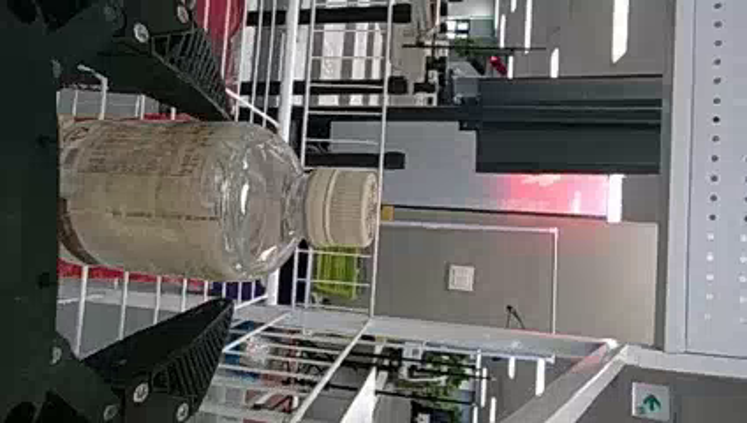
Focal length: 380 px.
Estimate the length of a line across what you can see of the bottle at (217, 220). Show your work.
True span ~ 5.7 cm
Edge pixels: (217, 279), (219, 124)
Span in the image = sqrt((219 - 217)**2 + (279 - 124)**2) = 155 px
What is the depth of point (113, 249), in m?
0.138
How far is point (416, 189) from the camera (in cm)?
202.5
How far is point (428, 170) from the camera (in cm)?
202.5
